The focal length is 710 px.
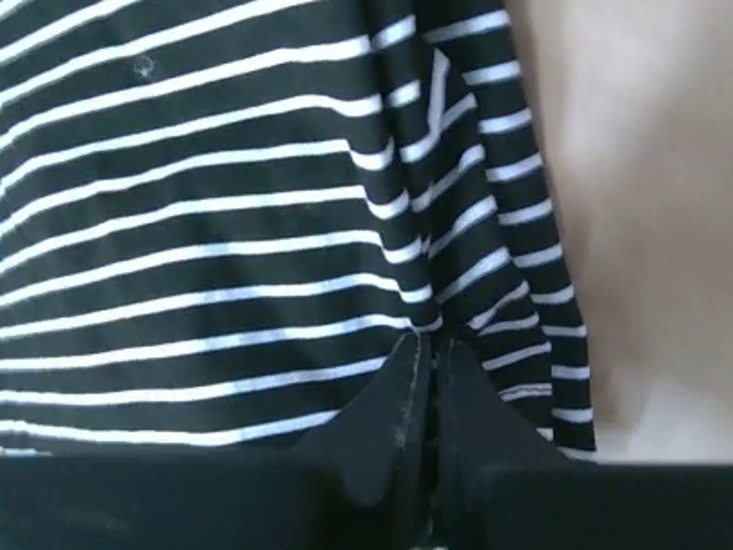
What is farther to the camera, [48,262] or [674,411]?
[48,262]

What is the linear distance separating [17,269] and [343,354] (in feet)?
0.417

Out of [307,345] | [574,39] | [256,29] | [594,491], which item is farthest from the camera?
[307,345]

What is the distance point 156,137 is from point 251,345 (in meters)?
0.058

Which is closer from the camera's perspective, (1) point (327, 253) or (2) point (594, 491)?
(2) point (594, 491)

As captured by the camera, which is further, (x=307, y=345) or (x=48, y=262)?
(x=48, y=262)

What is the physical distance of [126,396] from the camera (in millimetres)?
213

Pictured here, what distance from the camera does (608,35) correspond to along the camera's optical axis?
4.86 inches

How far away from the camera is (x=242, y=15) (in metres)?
0.154

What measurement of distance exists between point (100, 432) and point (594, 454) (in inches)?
5.83

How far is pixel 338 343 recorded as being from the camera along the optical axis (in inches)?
6.76

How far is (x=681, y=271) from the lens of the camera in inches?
5.10

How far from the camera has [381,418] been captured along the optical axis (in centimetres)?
9.6

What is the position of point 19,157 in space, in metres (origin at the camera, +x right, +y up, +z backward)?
(-0.102, 0.035, -0.220)

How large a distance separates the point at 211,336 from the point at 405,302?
6.1 cm

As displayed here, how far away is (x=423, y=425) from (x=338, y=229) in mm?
73

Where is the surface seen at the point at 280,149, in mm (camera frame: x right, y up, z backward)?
(-19, 28, -163)

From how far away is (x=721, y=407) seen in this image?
0.439ft

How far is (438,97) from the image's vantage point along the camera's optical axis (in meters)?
0.139

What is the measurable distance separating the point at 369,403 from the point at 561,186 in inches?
2.54

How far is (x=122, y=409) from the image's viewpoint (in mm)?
215

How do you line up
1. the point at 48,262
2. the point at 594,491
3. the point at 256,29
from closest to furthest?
1. the point at 594,491
2. the point at 256,29
3. the point at 48,262

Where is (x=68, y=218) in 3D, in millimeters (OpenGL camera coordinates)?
(-85, 16, -214)
